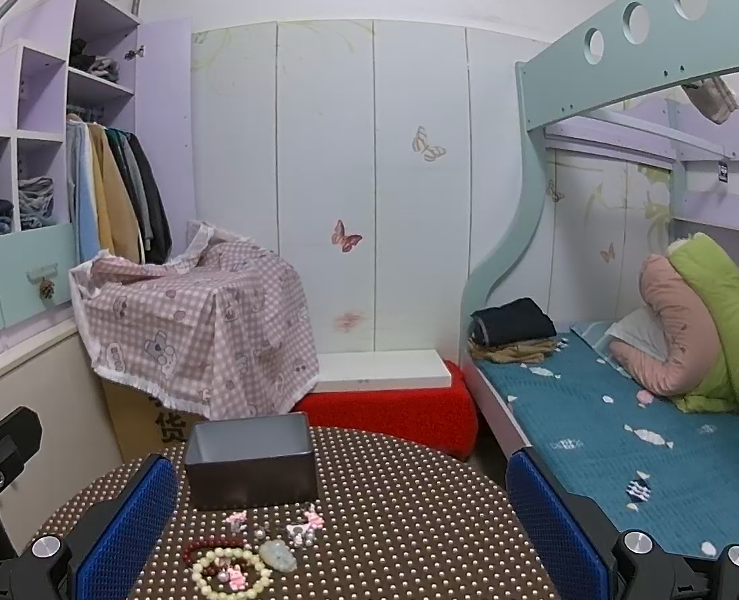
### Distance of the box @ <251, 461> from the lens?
approximately 0.397 m

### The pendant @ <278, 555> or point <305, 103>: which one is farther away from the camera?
point <305, 103>

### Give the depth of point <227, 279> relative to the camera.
approximately 1.140 m

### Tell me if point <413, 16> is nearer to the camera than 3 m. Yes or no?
yes

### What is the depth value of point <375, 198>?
approximately 1.693 m

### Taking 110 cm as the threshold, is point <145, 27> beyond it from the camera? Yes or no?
yes

